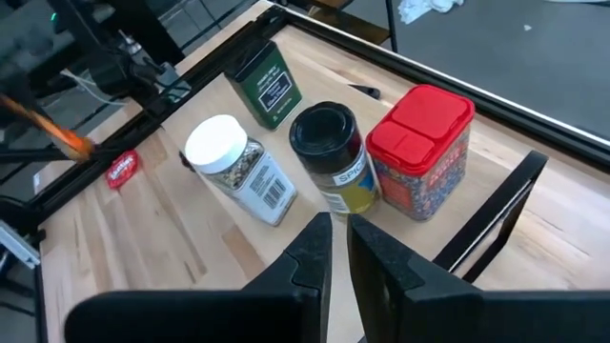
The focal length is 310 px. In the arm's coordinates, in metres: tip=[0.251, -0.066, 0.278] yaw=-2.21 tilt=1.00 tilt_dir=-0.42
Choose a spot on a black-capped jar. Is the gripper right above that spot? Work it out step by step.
Black-capped jar: at (332, 151)
Going straight down, the gripper lands at: (407, 333)
Error right in the image ~ -0.012 m
Error up in the image ~ 0.068 m
Image right, in the arm's axes = (cos(yaw), sin(yaw)) = (cos(-2.21), sin(-2.21)) = (-0.597, -0.803)
Image up, in the arm's axes = (-sin(yaw), cos(yaw)) = (0.803, -0.597)
Move = error right * image right + error up * image up = -0.012 * (-0.597, -0.803) + 0.068 * (0.803, -0.597) = (0.062, -0.031) m
Goal = tip + move = (0.251, -0.066) + (0.062, -0.031) = (0.313, -0.097) m
Length of the move = sqrt(0.062**2 + (-0.031)**2) = 0.069 m
Lined up (within 0.02 m)? 0.069 >= 0.02, so no
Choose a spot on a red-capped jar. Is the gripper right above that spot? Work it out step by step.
Red-capped jar: at (418, 151)
Going straight down, the gripper lands at: (407, 333)
Error right in the image ~ 0.037 m
Error up in the image ~ 0.072 m
Image right, in the arm's axes = (cos(yaw), sin(yaw)) = (cos(-2.21), sin(-2.21)) = (-0.597, -0.803)
Image up, in the arm's axes = (-sin(yaw), cos(yaw)) = (0.803, -0.597)
Move = error right * image right + error up * image up = 0.037 * (-0.597, -0.803) + 0.072 * (0.803, -0.597) = (0.036, -0.073) m
Goal = tip + move = (0.251, -0.066) + (0.036, -0.073) = (0.287, -0.139) m
Length of the move = sqrt(0.036**2 + (-0.073)**2) = 0.081 m
Lined up (within 0.02 m)? 0.081 >= 0.02, so no
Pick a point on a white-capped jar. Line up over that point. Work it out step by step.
White-capped jar: at (238, 167)
Going straight down, the gripper lands at: (407, 333)
Error right in the image ~ -0.087 m
Error up in the image ~ 0.085 m
Image right, in the arm's axes = (cos(yaw), sin(yaw)) = (cos(-2.21), sin(-2.21)) = (-0.597, -0.803)
Image up, in the arm's axes = (-sin(yaw), cos(yaw)) = (0.803, -0.597)
Move = error right * image right + error up * image up = -0.087 * (-0.597, -0.803) + 0.085 * (0.803, -0.597) = (0.120, 0.019) m
Goal = tip + move = (0.251, -0.066) + (0.120, 0.019) = (0.371, -0.047) m
Length of the move = sqrt(0.120**2 + 0.019**2) = 0.121 m
Already lined up (within 0.02 m)? 0.121 >= 0.02, so no
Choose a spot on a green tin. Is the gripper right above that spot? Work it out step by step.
Green tin: at (267, 85)
Going straight down, the gripper lands at: (407, 333)
Error right in the image ~ -0.089 m
Error up in the image ~ 0.210 m
Image right, in the arm's axes = (cos(yaw), sin(yaw)) = (cos(-2.21), sin(-2.21)) = (-0.597, -0.803)
Image up, in the arm's axes = (-sin(yaw), cos(yaw)) = (0.803, -0.597)
Move = error right * image right + error up * image up = -0.089 * (-0.597, -0.803) + 0.210 * (0.803, -0.597) = (0.222, -0.054) m
Goal = tip + move = (0.251, -0.066) + (0.222, -0.054) = (0.473, -0.120) m
Length of the move = sqrt(0.222**2 + (-0.054)**2) = 0.228 m
Lined up (within 0.02 m)? 0.228 >= 0.02, so no
